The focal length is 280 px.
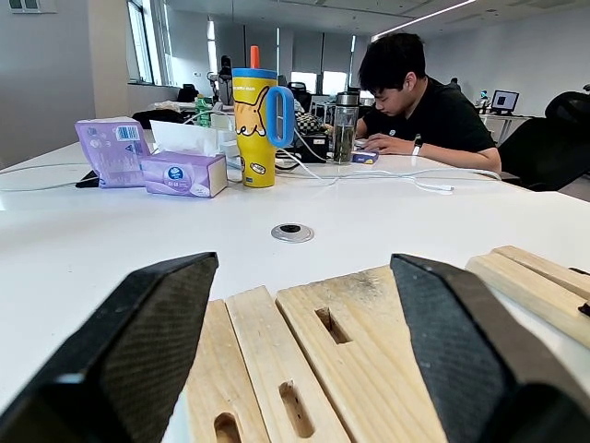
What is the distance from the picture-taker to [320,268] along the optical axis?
0.303 m

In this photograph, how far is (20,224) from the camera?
1.197 feet

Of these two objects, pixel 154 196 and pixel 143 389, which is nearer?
pixel 143 389

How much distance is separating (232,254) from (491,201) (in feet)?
1.686

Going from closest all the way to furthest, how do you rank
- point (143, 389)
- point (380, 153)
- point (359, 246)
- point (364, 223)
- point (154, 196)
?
point (143, 389)
point (359, 246)
point (364, 223)
point (154, 196)
point (380, 153)

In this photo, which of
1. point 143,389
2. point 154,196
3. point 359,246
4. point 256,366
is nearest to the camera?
point 143,389

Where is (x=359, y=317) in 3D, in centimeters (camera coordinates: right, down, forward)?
(4.3, 5.5, 20.4)

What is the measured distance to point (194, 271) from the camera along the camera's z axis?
0.082 meters

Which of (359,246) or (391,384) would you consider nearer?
(391,384)

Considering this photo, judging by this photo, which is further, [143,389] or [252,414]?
[252,414]

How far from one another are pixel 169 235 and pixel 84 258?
0.089 metres

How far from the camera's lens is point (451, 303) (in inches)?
2.51

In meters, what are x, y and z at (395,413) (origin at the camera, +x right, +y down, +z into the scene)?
(0.048, 0.087, 0.142)

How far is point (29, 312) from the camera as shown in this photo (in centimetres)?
22.2

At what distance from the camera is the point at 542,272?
0.280 metres

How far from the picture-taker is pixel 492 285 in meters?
0.287

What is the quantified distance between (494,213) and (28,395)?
1.932 feet

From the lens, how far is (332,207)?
1.589 ft

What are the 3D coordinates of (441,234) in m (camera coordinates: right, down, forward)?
(0.200, -0.010, 0.399)

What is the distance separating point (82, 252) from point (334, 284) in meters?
0.281

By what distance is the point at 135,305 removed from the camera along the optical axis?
60 mm

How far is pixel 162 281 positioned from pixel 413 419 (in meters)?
0.140

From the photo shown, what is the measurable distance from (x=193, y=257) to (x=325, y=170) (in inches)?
27.17
